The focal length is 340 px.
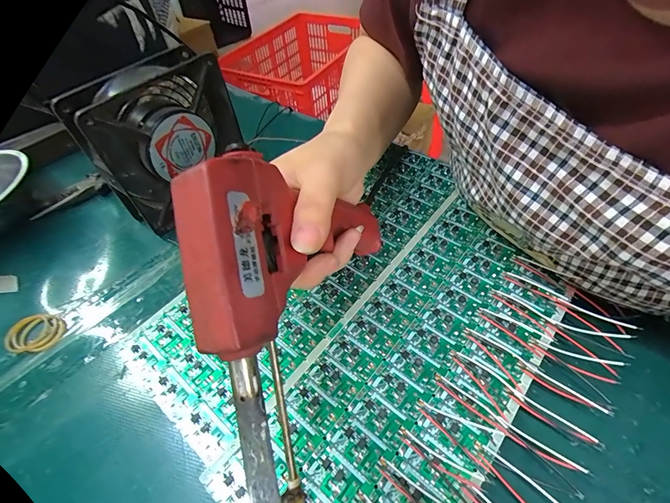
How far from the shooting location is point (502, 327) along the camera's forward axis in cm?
22.7

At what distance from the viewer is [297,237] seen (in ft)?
0.536

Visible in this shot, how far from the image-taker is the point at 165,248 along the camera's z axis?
0.302 metres

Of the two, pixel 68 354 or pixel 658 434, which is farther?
pixel 68 354

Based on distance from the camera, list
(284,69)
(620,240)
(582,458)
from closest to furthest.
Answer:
(620,240) → (582,458) → (284,69)

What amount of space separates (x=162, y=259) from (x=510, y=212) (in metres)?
0.273

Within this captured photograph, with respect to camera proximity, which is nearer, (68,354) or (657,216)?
(657,216)

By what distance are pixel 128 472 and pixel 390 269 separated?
0.681ft

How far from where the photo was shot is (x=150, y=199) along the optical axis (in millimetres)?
318

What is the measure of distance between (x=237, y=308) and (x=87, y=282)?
217 mm

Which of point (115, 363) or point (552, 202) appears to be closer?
point (552, 202)

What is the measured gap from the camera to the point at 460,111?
22.0cm

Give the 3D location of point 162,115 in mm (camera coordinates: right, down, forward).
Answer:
(-135, -106, 268)

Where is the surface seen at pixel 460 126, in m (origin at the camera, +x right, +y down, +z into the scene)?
(0.082, -0.082, 0.224)

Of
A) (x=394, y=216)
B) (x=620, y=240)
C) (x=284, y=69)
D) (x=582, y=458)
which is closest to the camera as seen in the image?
(x=620, y=240)

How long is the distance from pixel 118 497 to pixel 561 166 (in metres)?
0.300

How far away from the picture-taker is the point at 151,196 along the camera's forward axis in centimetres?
32.3

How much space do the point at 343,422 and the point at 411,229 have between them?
0.158m

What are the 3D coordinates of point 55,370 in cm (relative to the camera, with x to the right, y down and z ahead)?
(-19.3, 8.2, 23.6)

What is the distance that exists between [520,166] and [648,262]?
0.250ft

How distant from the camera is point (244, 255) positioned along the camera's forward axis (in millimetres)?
143

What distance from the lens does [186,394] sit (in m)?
0.211

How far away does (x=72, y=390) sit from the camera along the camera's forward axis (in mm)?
226
